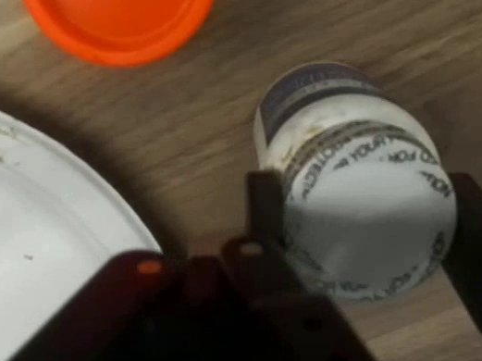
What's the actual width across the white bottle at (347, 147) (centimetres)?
3.6
